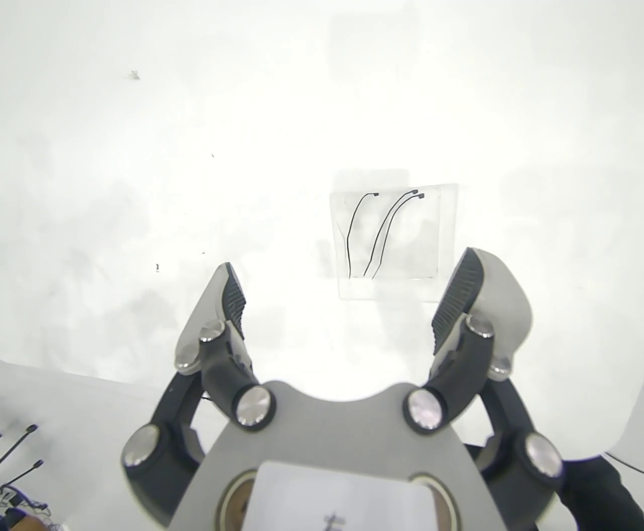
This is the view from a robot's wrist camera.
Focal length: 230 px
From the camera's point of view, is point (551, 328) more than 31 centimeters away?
nope
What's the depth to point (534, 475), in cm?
5.5 centimeters
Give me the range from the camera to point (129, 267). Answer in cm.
29.5 centimeters
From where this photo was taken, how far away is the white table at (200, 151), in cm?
22.9 centimeters
